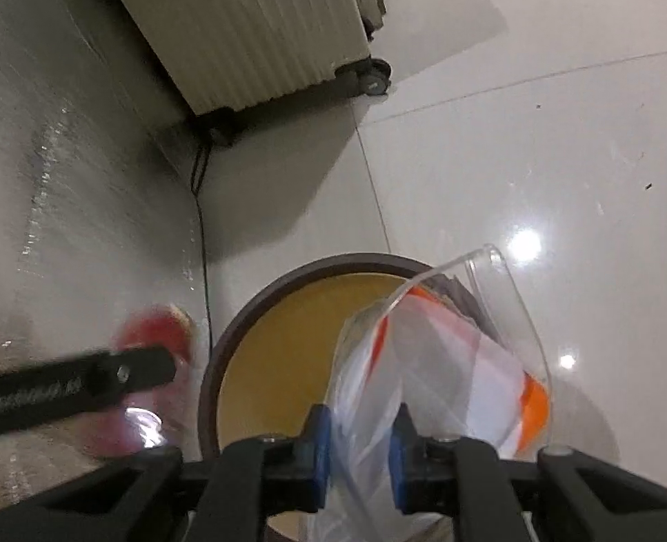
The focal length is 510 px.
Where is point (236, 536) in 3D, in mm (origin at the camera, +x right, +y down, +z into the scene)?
(-14, 36, 62)

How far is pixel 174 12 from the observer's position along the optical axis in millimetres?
707

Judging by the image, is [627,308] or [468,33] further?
[468,33]

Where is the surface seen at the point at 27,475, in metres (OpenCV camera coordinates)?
(-0.237, 0.152, 0.319)

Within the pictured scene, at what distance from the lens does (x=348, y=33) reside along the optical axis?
2.617ft

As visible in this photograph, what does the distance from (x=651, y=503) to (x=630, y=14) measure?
112.6 centimetres

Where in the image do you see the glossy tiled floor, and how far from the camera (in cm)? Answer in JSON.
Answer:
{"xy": [662, 156], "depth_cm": 66.7}

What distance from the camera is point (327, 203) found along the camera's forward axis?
2.634 ft

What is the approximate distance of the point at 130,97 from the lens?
2.263 feet

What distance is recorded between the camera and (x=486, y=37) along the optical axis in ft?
2.979

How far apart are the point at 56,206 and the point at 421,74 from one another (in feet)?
2.265

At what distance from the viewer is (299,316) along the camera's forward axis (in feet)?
1.490

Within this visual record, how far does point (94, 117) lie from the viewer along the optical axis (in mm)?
572

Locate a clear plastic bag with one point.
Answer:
[441, 356]

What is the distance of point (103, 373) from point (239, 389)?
0.904ft

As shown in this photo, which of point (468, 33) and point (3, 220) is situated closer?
point (3, 220)

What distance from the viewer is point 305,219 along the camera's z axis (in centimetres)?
80.1

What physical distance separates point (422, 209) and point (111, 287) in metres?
0.449

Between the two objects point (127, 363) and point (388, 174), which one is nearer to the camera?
point (127, 363)
